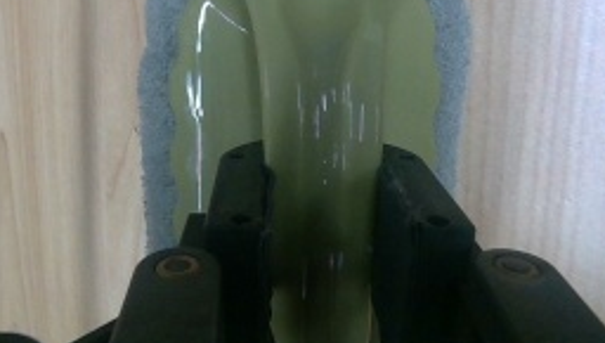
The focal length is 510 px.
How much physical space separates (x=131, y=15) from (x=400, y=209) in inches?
6.21

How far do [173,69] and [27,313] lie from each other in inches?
7.19

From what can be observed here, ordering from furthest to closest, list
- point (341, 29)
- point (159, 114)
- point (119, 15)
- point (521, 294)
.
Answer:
point (119, 15)
point (159, 114)
point (341, 29)
point (521, 294)

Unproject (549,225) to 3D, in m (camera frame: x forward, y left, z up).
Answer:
(0.175, -0.082, -0.018)

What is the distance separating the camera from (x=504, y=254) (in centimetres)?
7.7

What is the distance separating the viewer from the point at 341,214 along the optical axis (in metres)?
0.093

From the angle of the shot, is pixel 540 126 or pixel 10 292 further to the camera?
pixel 10 292

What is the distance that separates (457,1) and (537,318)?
0.087 meters

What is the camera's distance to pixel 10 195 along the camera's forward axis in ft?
0.743

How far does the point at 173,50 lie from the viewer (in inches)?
4.48

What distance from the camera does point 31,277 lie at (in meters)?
0.231

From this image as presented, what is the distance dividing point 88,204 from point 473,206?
0.511 ft

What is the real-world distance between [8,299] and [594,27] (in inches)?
10.42

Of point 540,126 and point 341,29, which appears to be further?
point 540,126

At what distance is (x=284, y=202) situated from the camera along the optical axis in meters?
0.094

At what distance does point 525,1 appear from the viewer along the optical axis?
167mm

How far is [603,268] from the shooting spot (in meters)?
0.173

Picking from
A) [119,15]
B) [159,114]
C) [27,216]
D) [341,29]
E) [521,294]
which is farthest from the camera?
[27,216]

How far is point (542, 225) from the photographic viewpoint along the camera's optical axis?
176 millimetres

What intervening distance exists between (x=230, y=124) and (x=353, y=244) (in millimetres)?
38

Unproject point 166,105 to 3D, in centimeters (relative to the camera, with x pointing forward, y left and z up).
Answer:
(12.2, 3.3, 1.6)

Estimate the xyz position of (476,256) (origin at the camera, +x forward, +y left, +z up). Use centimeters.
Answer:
(7.7, -2.5, -1.2)

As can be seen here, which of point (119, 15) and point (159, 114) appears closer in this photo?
point (159, 114)
